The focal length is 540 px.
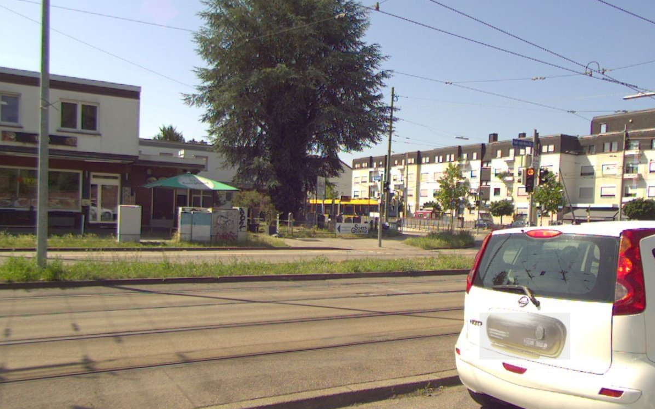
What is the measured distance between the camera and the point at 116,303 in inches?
313

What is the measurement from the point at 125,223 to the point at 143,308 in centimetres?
1457

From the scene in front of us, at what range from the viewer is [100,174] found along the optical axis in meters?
32.4

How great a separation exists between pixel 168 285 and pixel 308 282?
2739 millimetres

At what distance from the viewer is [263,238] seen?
23468 mm

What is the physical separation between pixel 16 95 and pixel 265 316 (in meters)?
22.2

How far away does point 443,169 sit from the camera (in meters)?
78.1

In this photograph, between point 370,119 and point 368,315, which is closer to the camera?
point 368,315

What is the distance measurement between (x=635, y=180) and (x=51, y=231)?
6595 centimetres

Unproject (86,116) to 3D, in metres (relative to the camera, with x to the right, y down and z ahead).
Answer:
(-13.17, -4.60, 29.74)

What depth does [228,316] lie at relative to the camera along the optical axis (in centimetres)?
746

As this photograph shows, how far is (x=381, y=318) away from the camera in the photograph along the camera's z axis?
25.4ft

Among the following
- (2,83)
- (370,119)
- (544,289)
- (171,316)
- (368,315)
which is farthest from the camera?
(370,119)

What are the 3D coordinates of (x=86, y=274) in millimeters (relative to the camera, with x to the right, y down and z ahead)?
(-4481, 1247, 10044)

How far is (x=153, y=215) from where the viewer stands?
1197 inches

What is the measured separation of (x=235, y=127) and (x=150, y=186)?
12547mm

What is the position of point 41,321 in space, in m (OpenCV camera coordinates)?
(-3.55, 1.40, 6.66)

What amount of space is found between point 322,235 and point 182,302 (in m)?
19.9

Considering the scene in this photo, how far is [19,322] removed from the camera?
654 centimetres

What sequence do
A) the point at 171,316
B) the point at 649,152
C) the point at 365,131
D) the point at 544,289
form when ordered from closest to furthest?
the point at 544,289, the point at 171,316, the point at 365,131, the point at 649,152

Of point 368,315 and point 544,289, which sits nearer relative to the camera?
point 544,289

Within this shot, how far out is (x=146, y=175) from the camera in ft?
99.1

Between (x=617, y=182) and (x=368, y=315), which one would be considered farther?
(x=617, y=182)
